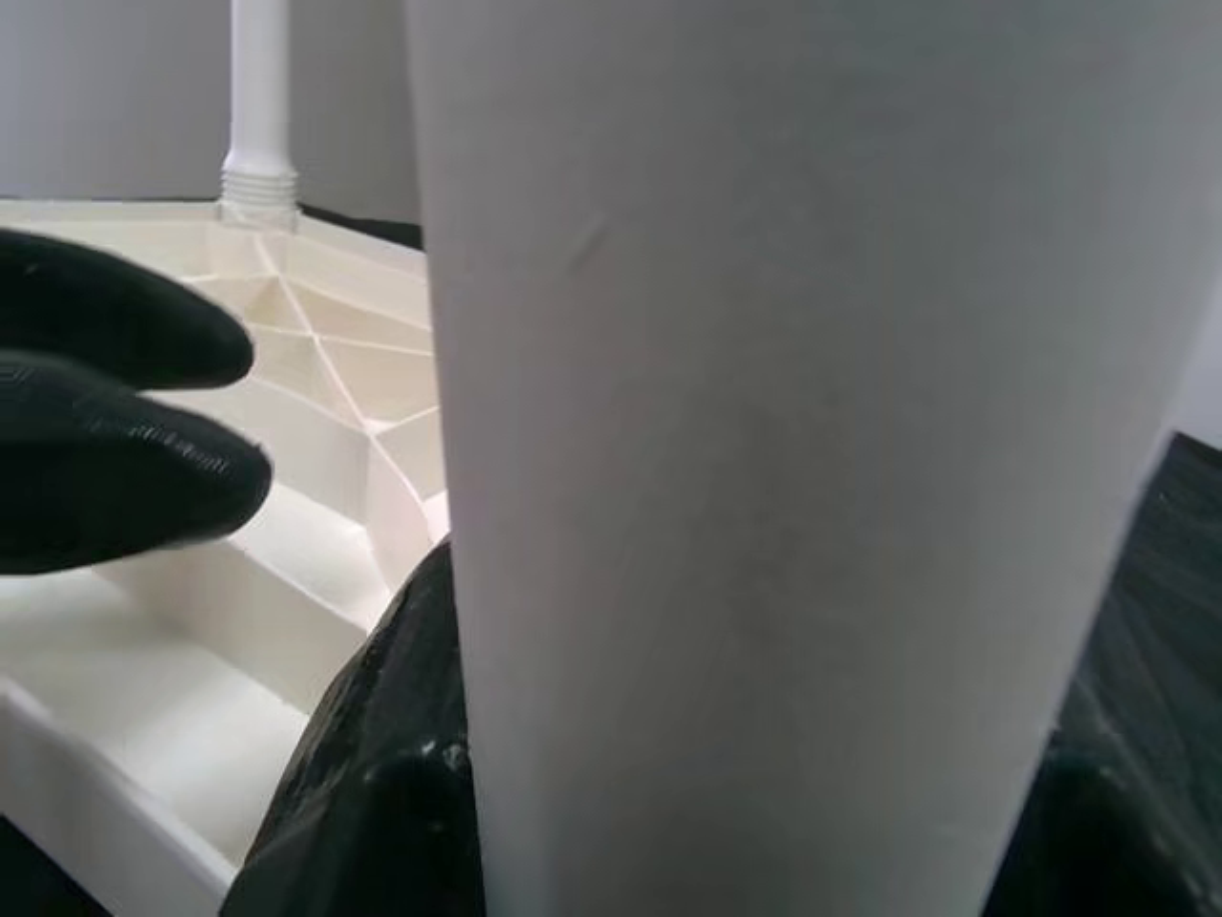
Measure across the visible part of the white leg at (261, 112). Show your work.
Physical span ≈ 3.9 cm
Edge pixels: (231, 112), (289, 112)
Span in the image = 289 - 231 = 58 px
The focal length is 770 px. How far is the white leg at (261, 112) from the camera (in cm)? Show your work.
Depth = focal length * physical span / span in the image = 770 * 3.9 / 58 = 51.8 cm
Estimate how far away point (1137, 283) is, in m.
0.047
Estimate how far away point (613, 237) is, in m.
0.047
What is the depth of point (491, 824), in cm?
5.9
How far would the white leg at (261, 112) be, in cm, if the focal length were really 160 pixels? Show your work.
Depth = focal length * physical span / span in the image = 160 * 3.9 / 58 = 10.8 cm
